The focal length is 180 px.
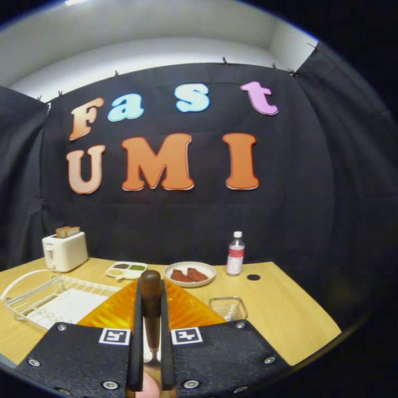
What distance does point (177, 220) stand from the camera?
83.9cm

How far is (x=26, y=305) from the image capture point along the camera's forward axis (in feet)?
0.72

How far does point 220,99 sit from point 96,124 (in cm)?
72.9

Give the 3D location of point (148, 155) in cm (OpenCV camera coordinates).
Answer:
(-23.3, -24.8, 83.2)

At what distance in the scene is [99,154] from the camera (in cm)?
83.1

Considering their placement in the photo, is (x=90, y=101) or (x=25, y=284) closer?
(x=25, y=284)

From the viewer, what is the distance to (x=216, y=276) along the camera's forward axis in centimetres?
66.9

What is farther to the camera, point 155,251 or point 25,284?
point 155,251

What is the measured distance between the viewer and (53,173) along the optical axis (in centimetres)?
82.6

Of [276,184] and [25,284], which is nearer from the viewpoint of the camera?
[25,284]

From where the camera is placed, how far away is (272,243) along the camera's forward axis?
2.792 feet

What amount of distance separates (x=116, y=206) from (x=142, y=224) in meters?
0.17

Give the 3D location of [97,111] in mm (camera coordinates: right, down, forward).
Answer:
(-559, -631, 845)

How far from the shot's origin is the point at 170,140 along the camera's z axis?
0.84 metres

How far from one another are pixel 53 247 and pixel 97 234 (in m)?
0.37

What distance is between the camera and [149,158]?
0.83 m

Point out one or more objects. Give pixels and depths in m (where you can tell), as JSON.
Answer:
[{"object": "spoon", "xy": [150, 307], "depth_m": 0.096}, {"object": "small wire basket", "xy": [227, 307]}, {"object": "table", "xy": [288, 314]}, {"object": "white toaster", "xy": [64, 250], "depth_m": 0.498}, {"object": "orange plate", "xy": [192, 310]}, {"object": "bottle", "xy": [234, 254], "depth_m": 0.661}]

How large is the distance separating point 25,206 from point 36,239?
24.6 cm
